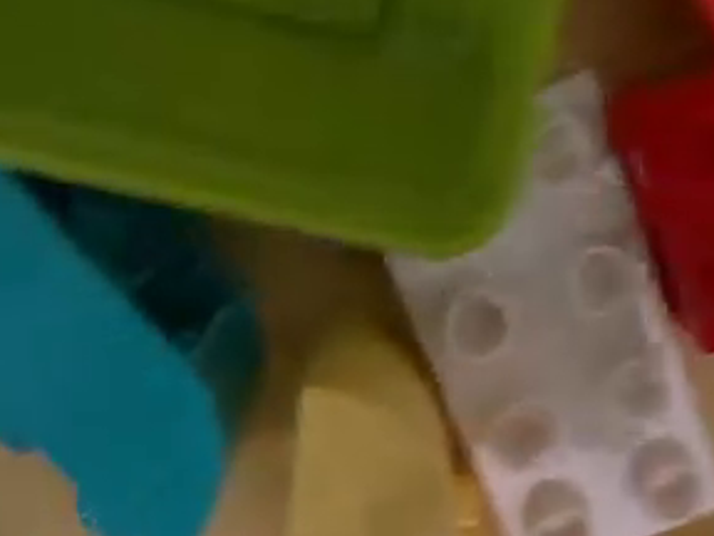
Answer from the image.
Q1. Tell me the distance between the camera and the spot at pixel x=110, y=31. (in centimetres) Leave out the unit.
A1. 10.6

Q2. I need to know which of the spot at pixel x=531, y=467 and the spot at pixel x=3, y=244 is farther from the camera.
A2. spot at pixel x=531, y=467

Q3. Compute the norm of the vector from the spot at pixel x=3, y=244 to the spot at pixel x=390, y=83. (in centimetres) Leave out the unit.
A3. 4.4

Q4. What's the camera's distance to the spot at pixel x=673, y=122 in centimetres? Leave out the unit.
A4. 11.2

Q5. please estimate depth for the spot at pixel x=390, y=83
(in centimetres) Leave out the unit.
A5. 11.0

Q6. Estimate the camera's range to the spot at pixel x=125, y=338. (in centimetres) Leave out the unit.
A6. 10.9

